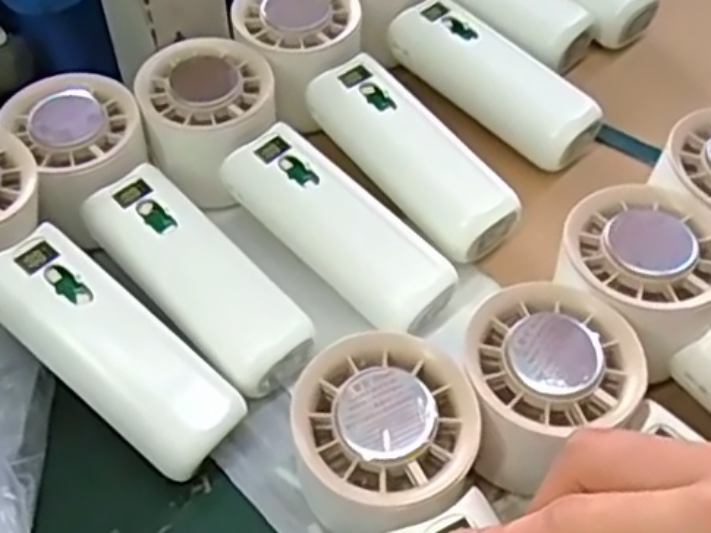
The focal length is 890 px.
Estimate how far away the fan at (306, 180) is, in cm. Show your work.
Edges: (140, 70), (438, 313)
True size ≈ 15.8 cm
Size in pixels = √((438 − 140)² + (313 − 70)²) = 385 px
Distance from the camera = focal length × true size / size in pixels = 890 × 15.8 / 385 = 36.5 cm
